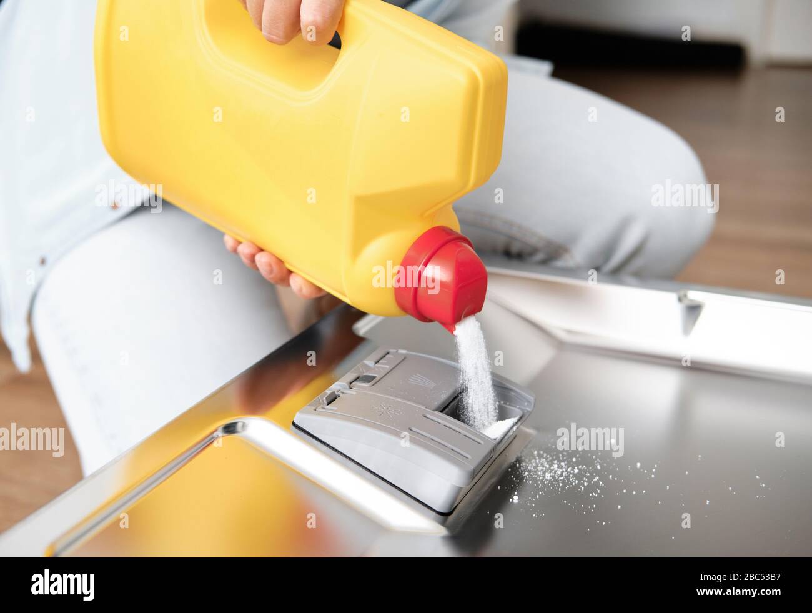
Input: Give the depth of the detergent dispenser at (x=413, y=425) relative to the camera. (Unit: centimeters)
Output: 82.2cm
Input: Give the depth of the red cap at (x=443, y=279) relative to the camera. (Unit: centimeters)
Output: 79.9cm
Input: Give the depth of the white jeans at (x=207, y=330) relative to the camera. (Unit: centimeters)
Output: 103.9cm
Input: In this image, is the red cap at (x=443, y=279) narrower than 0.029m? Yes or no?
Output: no
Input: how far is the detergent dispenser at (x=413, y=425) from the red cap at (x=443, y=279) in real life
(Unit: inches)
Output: 4.0in
